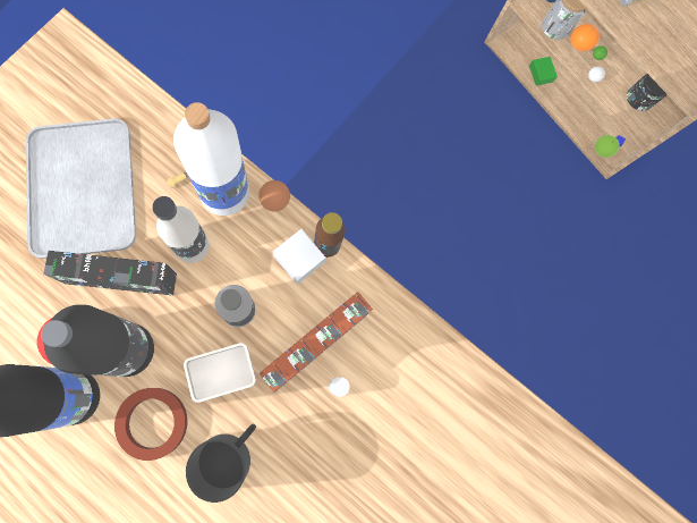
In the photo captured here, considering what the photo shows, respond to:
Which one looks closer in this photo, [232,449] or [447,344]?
[232,449]

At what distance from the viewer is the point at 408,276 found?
185.2 centimetres

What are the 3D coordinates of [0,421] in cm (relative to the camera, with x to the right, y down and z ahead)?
(-41.0, 18.9, 69.0)

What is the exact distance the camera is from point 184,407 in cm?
95.9

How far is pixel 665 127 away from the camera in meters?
1.773

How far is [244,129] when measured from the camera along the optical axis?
190.2 centimetres

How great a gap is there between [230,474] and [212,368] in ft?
0.553

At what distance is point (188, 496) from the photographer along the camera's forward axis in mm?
939

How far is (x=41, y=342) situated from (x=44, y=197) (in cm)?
26.5

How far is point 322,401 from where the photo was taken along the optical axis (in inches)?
38.87

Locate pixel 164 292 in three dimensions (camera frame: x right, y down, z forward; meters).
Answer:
(-0.299, 0.050, 0.965)

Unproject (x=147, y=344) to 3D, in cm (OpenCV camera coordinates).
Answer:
(-31.7, 13.1, 93.8)

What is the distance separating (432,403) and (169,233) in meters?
0.502

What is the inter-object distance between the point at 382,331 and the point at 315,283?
0.456ft

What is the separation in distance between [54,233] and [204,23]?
48.08 inches

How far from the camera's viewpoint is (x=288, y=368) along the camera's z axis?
2.953 ft

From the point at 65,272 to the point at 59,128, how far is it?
0.300m

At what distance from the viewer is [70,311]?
73.4 cm

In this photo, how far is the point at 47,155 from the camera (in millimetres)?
1026
